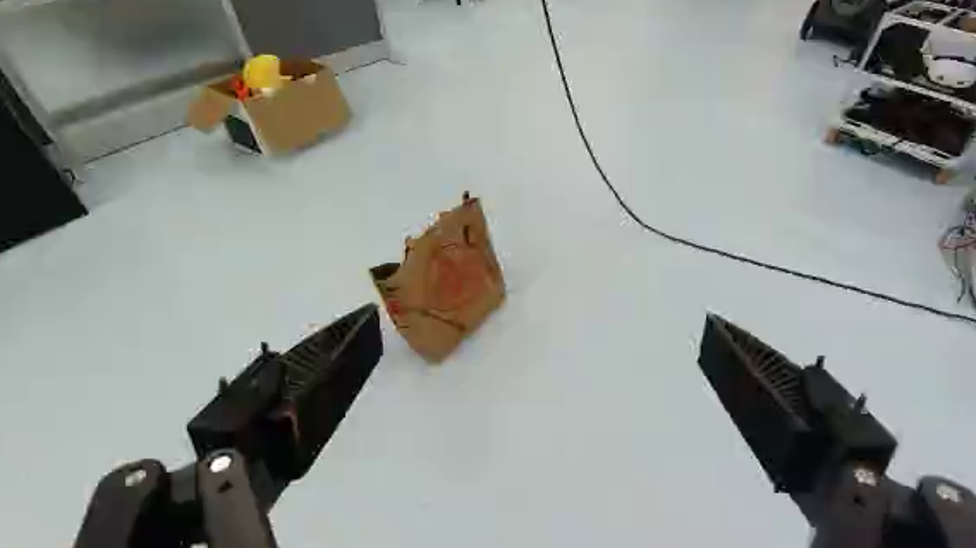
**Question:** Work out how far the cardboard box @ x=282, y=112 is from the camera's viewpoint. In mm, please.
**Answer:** 1935

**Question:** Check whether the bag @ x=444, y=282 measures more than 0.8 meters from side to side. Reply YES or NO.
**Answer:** NO

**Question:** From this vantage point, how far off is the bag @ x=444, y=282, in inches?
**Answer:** 44.7

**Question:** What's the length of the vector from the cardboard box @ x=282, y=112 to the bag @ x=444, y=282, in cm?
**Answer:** 141.7

